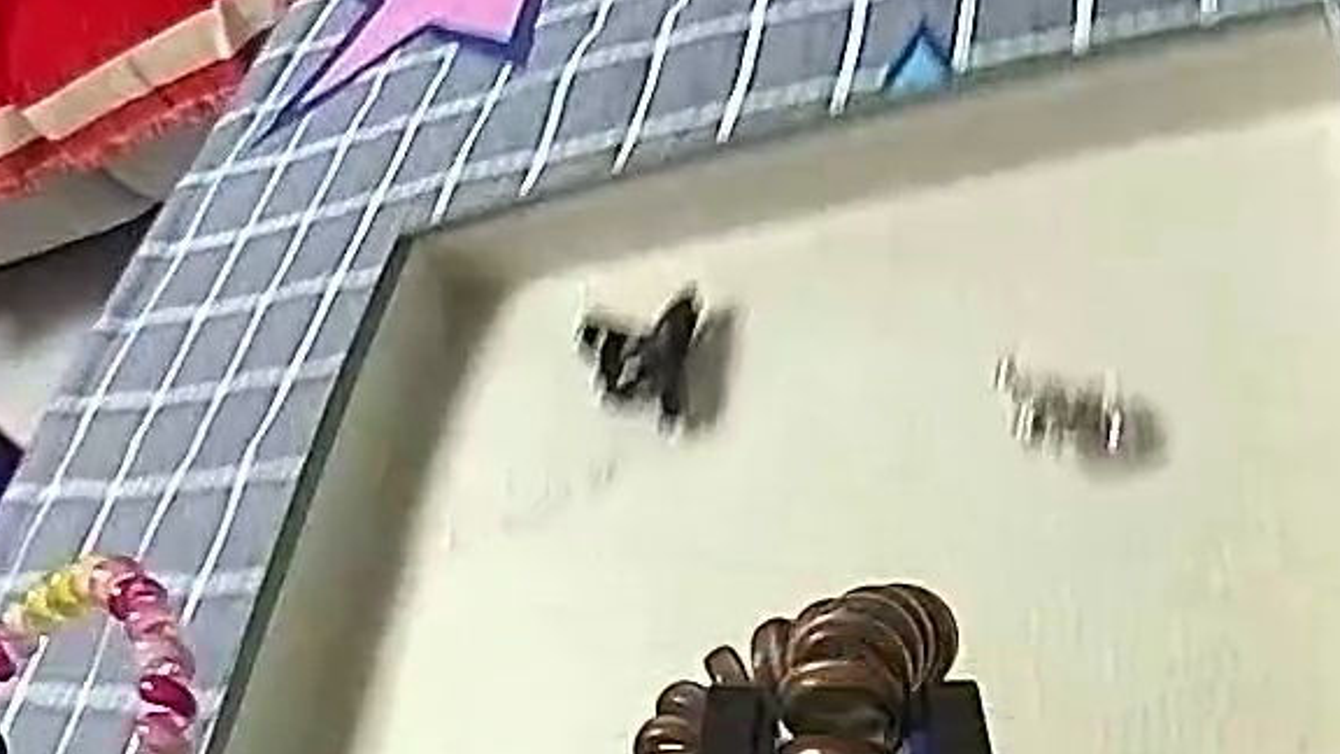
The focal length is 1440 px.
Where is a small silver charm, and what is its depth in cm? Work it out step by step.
Location: (1066, 415)
Edge pixels: (1011, 403), (1156, 438)
Span in pixels = sqrt((1156 - 1011)**2 + (438 - 403)**2) = 149 px
Physical span ~ 3.5 cm
Depth = focal length * physical span / span in pixels = 1440 * 3.5 / 149 = 33.8 cm
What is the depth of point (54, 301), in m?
1.728
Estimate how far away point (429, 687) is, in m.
0.358
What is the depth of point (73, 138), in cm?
143.5
